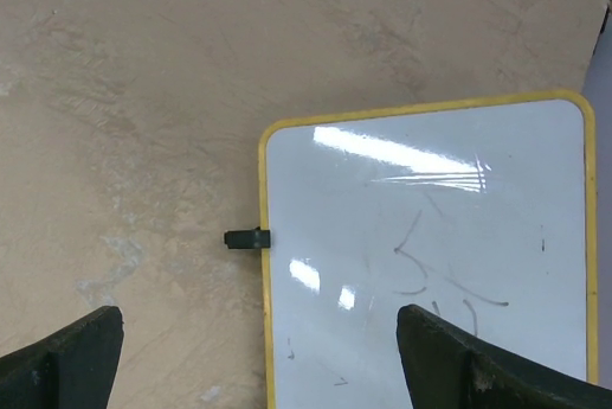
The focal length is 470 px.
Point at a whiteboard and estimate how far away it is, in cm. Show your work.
Pixel: (442, 208)
Edges: (266, 323), (595, 312)
Span in pixels = √((595 − 266)² + (323 − 312)²) = 329 px
Actual span ≈ 21.0 cm
Distance from the camera = focal length × actual span / span in pixels = 470 × 21.0 / 329 = 30.0 cm
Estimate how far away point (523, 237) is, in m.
0.29
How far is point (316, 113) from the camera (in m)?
0.38
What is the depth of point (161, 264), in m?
0.34
